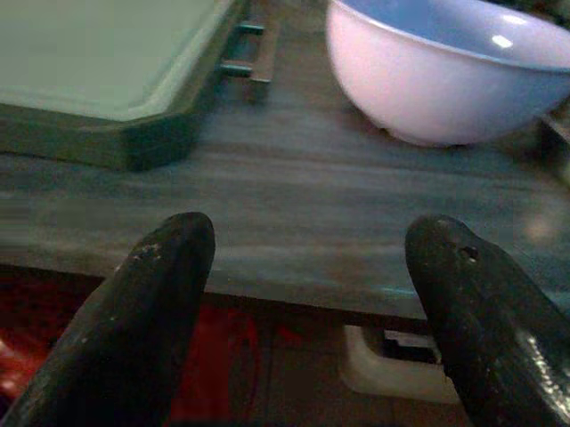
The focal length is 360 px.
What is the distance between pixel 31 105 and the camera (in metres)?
0.16

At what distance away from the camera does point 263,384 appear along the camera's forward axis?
0.75 meters

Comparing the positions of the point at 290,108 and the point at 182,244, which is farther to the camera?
the point at 290,108

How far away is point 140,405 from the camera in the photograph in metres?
0.06

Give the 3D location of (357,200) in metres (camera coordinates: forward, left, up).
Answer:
(0.180, -0.035, 0.006)

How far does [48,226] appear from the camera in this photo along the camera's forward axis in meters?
0.14

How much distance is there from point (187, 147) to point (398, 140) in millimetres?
128

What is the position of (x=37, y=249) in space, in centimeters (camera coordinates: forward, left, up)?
(13.8, 9.6, -1.4)

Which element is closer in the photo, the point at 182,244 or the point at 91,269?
the point at 182,244

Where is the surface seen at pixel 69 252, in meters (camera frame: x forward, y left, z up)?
(0.138, 0.084, -0.015)

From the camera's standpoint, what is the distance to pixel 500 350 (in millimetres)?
60

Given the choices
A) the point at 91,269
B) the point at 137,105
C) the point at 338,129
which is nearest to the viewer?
the point at 91,269

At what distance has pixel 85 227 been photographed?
0.478 ft

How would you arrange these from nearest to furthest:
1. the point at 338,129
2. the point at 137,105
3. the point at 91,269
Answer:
the point at 91,269, the point at 137,105, the point at 338,129

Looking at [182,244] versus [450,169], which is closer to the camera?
[182,244]

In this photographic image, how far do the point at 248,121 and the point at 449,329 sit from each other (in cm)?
17.7

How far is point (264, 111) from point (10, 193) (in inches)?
5.56

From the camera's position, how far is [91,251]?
0.456 ft

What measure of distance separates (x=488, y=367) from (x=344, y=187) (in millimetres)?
131

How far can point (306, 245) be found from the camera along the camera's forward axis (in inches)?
6.11

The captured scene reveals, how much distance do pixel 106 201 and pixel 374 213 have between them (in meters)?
0.12

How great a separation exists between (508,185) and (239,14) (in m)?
0.24

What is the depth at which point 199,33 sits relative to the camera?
252 millimetres
